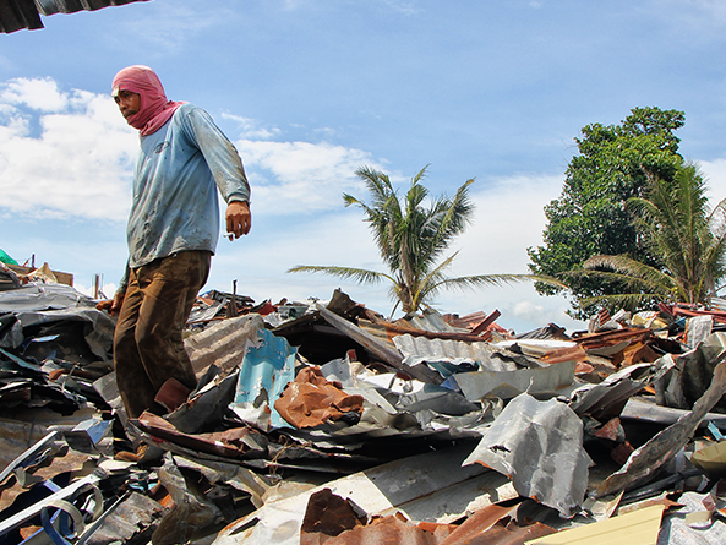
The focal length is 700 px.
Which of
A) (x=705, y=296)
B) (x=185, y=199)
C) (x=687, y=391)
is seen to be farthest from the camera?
(x=705, y=296)

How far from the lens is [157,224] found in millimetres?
3757

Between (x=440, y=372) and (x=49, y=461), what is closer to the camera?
(x=49, y=461)

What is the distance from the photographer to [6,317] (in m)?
5.13

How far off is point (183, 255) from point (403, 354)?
1.76 metres

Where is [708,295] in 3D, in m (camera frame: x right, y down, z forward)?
(8.38, 0.56, 16.59)

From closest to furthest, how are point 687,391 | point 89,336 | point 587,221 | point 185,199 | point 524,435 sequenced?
point 524,435, point 687,391, point 185,199, point 89,336, point 587,221

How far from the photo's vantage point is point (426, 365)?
13.0 feet

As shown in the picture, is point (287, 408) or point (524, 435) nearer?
point (524, 435)

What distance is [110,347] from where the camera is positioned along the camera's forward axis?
5687 millimetres

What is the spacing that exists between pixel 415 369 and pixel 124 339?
1.57 m

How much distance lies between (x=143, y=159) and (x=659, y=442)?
300 cm

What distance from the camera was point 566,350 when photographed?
18.1 feet

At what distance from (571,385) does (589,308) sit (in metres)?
19.1

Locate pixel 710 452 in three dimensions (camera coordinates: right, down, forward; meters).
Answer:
(1.11, 0.57, 2.21)

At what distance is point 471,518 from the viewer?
6.96ft

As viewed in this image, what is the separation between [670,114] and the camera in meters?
23.9

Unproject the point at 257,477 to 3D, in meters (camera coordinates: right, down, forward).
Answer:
(-0.40, 0.79, 2.79)

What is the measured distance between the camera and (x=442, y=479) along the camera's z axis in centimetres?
254

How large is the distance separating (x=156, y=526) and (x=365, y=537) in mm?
888

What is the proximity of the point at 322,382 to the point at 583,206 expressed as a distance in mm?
21295

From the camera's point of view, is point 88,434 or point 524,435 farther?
point 88,434

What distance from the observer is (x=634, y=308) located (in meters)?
18.8
